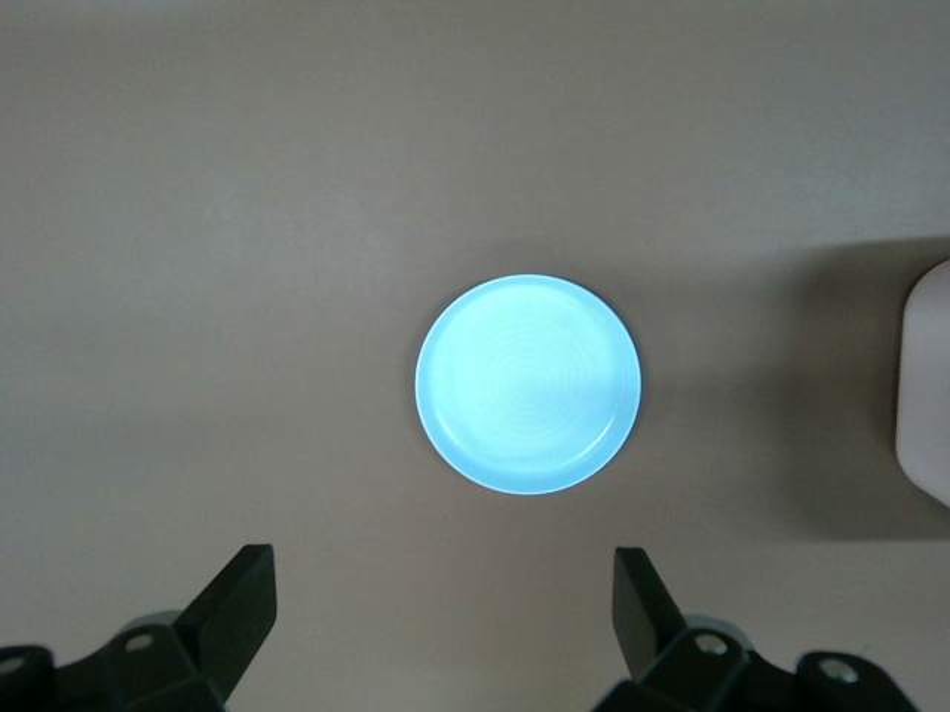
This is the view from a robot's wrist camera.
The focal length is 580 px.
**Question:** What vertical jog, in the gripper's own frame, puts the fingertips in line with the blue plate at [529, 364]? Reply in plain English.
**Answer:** 32 mm up relative to the gripper axis.

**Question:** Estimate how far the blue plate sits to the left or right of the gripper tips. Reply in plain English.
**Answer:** 52 mm right, roughly.

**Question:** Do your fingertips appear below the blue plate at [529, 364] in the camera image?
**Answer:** Yes.

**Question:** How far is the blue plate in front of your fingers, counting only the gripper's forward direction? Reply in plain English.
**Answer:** Something like 330 mm.

